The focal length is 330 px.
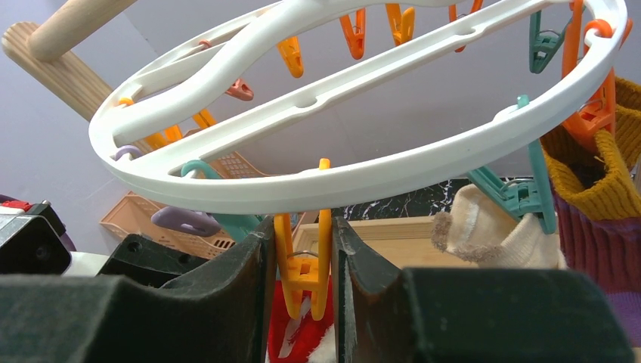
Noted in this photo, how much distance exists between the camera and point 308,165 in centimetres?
90.3

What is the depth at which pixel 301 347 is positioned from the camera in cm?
16.8

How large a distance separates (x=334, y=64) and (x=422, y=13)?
197 millimetres

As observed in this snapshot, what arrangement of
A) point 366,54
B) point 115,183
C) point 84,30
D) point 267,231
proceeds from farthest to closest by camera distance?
point 115,183
point 366,54
point 84,30
point 267,231

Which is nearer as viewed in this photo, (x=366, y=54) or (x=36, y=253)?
(x=36, y=253)

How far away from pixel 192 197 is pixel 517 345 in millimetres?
120

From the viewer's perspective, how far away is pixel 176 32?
744 millimetres

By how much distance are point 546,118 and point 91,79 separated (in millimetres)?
444

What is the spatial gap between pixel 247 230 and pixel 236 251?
1.69 inches

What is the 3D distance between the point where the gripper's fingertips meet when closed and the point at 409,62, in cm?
11.0

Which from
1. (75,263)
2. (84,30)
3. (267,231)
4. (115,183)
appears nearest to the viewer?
(267,231)

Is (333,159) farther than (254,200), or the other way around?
(333,159)

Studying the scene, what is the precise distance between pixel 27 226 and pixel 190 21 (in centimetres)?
66.5

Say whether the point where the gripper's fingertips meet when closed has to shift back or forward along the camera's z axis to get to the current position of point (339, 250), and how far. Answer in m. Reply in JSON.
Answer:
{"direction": "back", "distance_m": 0.048}

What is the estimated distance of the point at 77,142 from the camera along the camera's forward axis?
690mm

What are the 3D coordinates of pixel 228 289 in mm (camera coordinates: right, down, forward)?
(-19, 21, 66)

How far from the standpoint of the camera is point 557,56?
47.4 cm

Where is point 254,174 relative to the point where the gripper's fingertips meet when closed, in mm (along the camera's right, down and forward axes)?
(-177, -47, 761)

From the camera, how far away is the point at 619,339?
0.100 ft

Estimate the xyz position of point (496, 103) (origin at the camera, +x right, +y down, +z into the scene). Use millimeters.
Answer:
(302, -139, 560)

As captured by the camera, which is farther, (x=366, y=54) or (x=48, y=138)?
(x=48, y=138)

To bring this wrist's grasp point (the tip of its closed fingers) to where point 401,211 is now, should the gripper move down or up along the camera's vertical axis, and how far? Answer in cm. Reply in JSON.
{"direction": "down", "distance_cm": 4.0}

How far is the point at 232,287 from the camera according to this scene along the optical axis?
6.8 cm

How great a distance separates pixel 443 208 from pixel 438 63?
0.921 feet

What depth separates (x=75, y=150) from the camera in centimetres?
68.6

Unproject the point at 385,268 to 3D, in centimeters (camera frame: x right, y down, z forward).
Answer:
(1.7, 2.2, 8.5)

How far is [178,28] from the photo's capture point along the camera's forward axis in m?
0.734
